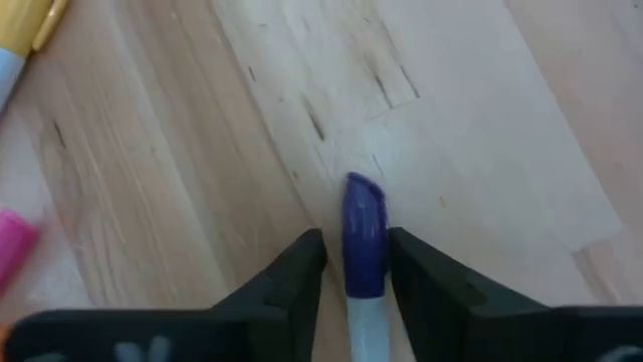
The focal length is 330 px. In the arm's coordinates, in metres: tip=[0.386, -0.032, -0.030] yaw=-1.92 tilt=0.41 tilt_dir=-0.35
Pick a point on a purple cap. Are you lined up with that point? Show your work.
Purple cap: at (364, 226)
Where the gripper would land: (353, 238)
Offset right in the image ≈ 0.000 m
Offset up in the image ≈ 0.006 m
Image right, in the arm's axes = (cos(yaw), sin(yaw)) = (cos(-1.92), sin(-1.92)) = (-0.342, -0.940)
Image up, in the arm's axes = (-sin(yaw), cos(yaw)) = (0.940, -0.342)
Move = offset right * image right + offset up * image up = 0.000 * (-0.342, -0.940) + 0.006 * (0.940, -0.342) = (0.006, -0.002) m
New position = tip + move = (0.386, -0.032) + (0.006, -0.002) = (0.392, -0.034) m
Length of the move = sqrt(0.006^2 + (-0.002)^2) = 0.006 m
Lined up (within 0.02 m)? 0.006 < 0.02, so yes
